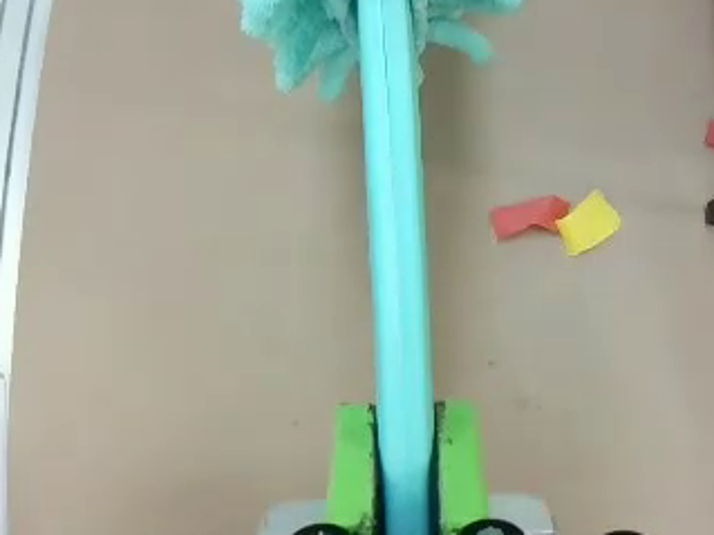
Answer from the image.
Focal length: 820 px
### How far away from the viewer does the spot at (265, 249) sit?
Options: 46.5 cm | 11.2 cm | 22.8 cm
46.5 cm

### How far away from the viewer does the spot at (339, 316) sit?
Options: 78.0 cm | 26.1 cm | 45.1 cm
45.1 cm

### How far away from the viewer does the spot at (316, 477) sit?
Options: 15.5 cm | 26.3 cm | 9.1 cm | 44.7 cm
44.7 cm

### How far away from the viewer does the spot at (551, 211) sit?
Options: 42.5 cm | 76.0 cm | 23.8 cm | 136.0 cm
42.5 cm

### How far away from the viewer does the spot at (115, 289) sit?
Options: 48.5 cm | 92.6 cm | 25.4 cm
48.5 cm

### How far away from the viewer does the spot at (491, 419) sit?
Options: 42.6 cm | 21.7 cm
42.6 cm

